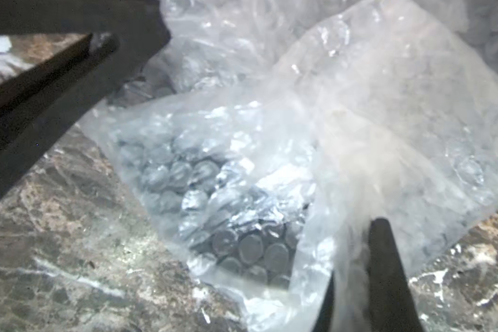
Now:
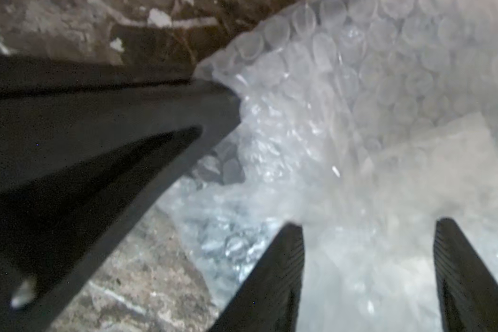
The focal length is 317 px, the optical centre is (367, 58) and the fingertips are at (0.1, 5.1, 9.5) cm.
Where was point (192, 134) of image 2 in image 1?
[108, 50]
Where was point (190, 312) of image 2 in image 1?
[171, 283]
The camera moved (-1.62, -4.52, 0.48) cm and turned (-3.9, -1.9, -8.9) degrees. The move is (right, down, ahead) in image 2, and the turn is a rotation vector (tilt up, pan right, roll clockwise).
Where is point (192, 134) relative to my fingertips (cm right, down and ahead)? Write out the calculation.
In image 1: (108, 50)
Lens distortion: small
Without the rotation = (108, 50) rotated by (3.9, 1.9, 8.9) degrees = (129, -10)
Shift in y = -10 - 134 = -144 px
Pixels from centre = -10 - 58 = -68 px
Depth = (focal length * move down - pixels from centre * move ahead) / shift = (317 * (-4.52) - (-68) * 0.48) / (-144) = (-1432.84 - (-32.64)) / (-144) = -1400.2 / (-144) = 9.7 cm
Right of the camera = (x - centre x) * depth / focal length = (192 - 367) * 9.7 / 317 = -5.4 cm
Down from the camera = (y - centre y) * depth / focal length = (134 - 58) * 9.7 / 317 = 2.3 cm
Offset = (right, down, depth) - fingertips = (-5.4, 2.3, 9.7) - (0.1, 5.1, 9.5) = (-5.5, -2.8, 0.2) cm
Between the fingers? no
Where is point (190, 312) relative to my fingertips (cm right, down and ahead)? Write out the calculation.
In image 1: (171, 283)
Lens distortion: small
Without the rotation = (171, 283) rotated by (3.9, 1.9, 8.9) degrees = (164, 218)
Shift in y = 218 - 312 = -94 px
Pixels from centre = 218 - 58 = 160 px
Depth = (focal length * move down - pixels from centre * move ahead) / shift = (317 * (-4.52) - 160 * 0.48) / (-94) = (-1432.84 - 76.8) / (-94) = -1509.64 / (-94) = 16.1 cm
Right of the camera ≈ -9.0 cm
Down from the camera ≈ 12.1 cm
Offset = (right, down, depth) - fingertips = (-9.0, 12.1, 16.1) - (0.1, 5.1, 9.5) = (-9.1, 7.0, 6.6) cm
Between the fingers? no
